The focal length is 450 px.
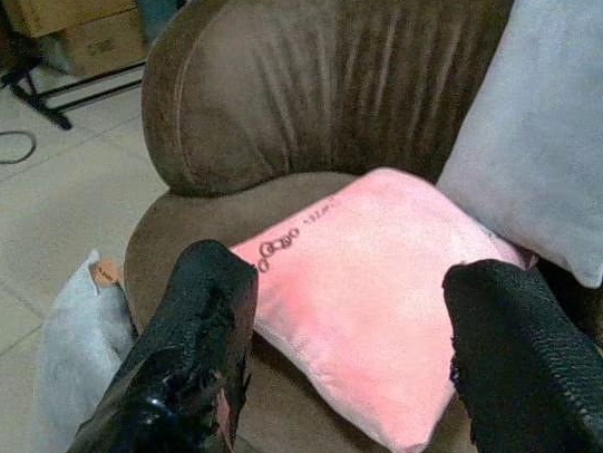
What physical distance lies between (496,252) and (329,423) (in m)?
0.27

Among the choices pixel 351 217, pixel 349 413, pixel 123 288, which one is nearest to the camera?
pixel 349 413

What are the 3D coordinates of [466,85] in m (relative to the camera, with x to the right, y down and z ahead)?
(0.256, -0.219, 0.691)

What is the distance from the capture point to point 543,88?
502 millimetres

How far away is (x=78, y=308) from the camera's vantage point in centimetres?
61.6

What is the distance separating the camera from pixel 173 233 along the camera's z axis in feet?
2.23

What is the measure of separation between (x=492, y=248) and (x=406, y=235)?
0.12 meters

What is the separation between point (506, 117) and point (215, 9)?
1.435 ft

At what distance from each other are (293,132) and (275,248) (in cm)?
35.7

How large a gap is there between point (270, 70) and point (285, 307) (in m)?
0.42

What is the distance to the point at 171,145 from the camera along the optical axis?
2.232 ft

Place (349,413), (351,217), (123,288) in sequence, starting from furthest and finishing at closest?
(123,288) > (351,217) > (349,413)

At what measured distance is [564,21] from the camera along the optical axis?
0.49 m

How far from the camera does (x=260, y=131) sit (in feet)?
2.41

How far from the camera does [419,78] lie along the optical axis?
2.330 feet

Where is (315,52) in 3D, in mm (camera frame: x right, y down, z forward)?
(24, -277, 723)

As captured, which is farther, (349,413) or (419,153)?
(419,153)

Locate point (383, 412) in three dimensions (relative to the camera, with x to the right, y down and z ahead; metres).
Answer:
(0.070, 0.157, 0.377)

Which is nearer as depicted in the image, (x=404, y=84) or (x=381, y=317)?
(x=381, y=317)

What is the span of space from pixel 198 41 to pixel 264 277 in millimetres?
392

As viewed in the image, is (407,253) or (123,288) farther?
(123,288)

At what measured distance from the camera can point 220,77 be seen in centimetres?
66.8

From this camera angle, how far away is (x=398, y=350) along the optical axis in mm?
389
